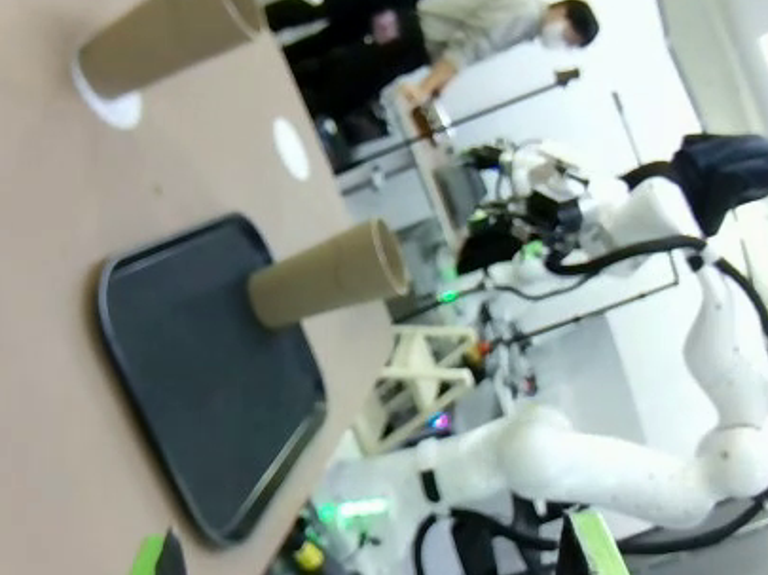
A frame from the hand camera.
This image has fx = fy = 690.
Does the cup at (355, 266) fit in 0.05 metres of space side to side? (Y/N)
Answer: N
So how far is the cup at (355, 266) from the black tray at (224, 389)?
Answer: Roughly 0.180 metres.
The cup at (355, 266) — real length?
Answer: close to 0.171 metres
